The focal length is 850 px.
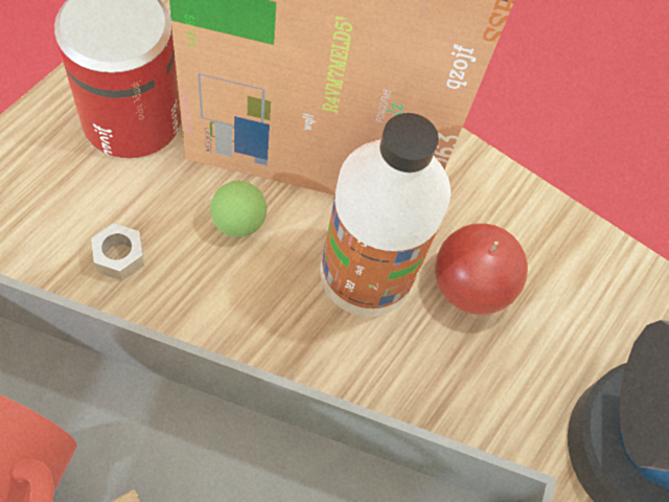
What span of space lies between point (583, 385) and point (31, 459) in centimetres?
36.6

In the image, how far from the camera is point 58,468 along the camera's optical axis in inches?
16.72

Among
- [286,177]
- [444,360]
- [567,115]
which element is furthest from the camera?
[567,115]

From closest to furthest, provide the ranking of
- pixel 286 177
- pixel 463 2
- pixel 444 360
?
pixel 463 2, pixel 444 360, pixel 286 177

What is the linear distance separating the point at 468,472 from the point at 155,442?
0.196m

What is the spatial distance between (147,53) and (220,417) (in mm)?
237

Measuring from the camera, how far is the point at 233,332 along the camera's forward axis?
1.887ft

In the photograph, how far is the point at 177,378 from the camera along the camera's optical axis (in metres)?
0.544

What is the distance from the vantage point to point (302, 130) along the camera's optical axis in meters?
0.565

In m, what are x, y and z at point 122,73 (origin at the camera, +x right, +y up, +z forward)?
(-0.134, 0.112, 0.535)

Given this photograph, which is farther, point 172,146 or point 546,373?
point 172,146

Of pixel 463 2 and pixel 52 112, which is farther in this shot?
pixel 52 112

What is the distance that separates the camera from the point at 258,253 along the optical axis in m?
0.603

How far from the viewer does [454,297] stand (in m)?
0.568

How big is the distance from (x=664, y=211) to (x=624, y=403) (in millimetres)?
1047

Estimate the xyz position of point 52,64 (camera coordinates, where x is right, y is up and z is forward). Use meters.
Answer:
(-0.488, 0.323, 1.463)

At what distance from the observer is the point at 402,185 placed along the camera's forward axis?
18.24 inches

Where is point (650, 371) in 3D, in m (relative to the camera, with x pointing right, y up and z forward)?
(0.176, -0.067, 0.472)

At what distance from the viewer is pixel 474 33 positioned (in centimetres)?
45.3

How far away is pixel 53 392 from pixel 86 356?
0.030 m

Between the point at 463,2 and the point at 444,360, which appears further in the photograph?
the point at 444,360

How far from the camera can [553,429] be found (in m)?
0.568

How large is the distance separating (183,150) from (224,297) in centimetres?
12.4
